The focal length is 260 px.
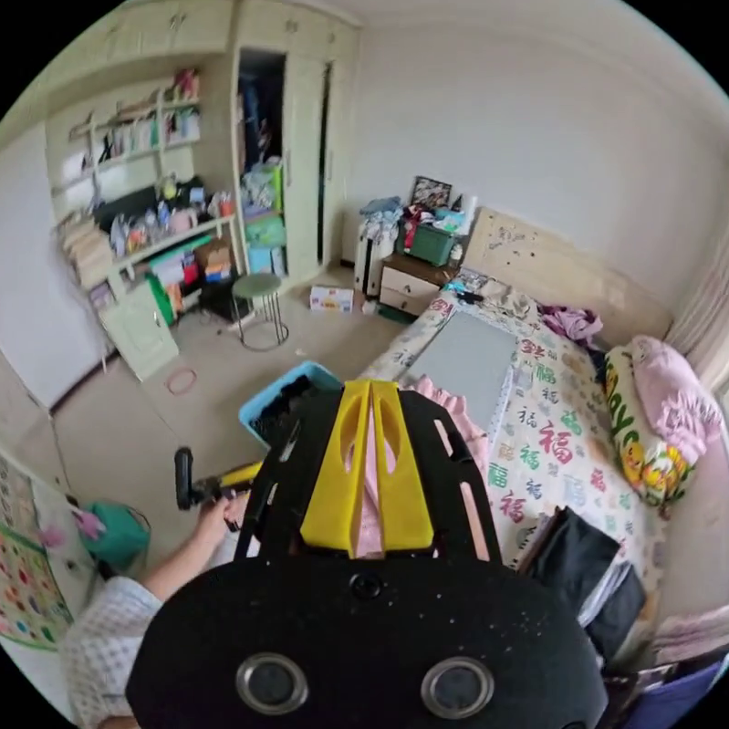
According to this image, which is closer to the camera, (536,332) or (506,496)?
(506,496)

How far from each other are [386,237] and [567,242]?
6.682 ft

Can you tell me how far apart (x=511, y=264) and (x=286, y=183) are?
8.969ft

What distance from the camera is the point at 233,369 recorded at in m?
2.265

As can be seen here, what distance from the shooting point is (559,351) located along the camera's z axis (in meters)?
1.973

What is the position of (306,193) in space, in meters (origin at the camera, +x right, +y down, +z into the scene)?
(-0.732, -2.142, 2.871)

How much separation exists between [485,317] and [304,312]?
6.561 feet

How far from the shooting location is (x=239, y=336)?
2.628 metres

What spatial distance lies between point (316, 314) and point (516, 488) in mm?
2669

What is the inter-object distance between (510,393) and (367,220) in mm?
2416

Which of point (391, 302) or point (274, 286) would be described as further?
point (391, 302)

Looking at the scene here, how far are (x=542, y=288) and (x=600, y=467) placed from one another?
216.5cm

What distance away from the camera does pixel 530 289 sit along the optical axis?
2.616 metres

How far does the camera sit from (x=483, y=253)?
2759 millimetres

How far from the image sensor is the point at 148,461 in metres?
1.494

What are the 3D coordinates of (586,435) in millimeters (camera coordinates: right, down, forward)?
(1443, 422, 1275)

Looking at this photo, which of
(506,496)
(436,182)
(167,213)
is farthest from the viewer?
(436,182)

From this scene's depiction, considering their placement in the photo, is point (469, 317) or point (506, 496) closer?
point (506, 496)

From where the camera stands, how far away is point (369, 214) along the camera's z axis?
277.2 cm

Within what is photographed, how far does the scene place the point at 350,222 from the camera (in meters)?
3.543

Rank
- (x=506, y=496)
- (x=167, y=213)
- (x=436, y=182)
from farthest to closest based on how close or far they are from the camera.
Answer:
(x=436, y=182) > (x=167, y=213) > (x=506, y=496)

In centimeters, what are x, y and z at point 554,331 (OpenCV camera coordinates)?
(192.4, -38.2, 223.9)

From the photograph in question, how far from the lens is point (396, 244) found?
9.653 ft
